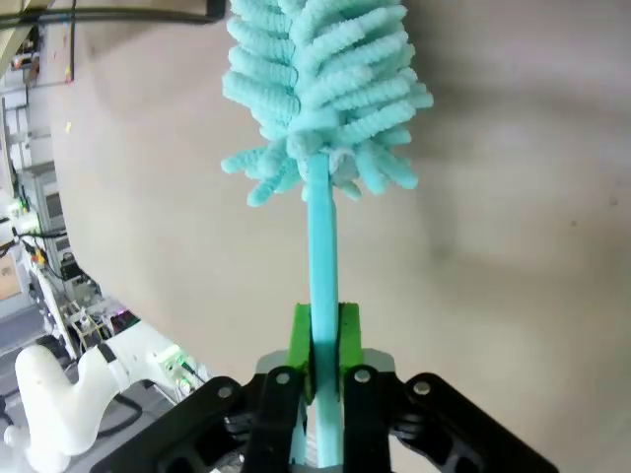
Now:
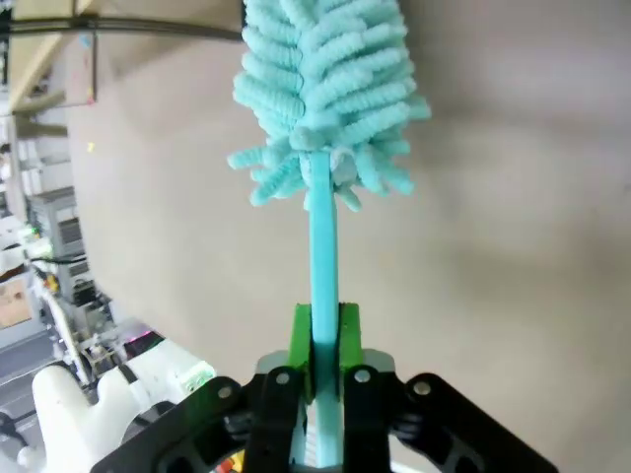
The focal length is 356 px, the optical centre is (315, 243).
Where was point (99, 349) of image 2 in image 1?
[88, 322]
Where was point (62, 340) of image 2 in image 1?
[51, 314]
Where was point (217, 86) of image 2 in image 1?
[183, 69]
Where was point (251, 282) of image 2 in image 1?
[217, 271]
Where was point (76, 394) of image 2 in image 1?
[56, 374]
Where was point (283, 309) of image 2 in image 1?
[248, 301]
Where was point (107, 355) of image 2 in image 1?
[97, 327]
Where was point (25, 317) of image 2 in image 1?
[14, 292]
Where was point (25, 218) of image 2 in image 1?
[13, 192]
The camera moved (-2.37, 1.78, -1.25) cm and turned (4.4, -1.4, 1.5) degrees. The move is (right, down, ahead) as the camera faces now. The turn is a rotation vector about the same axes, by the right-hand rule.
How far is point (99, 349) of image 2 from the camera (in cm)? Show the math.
In image 1: (88, 322)
Lens distortion: too large to triangulate
Depth by eye: about 192.2 cm
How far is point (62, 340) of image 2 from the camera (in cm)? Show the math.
In image 1: (51, 314)
Lens distortion: too large to triangulate
Depth by eye: about 192.1 cm
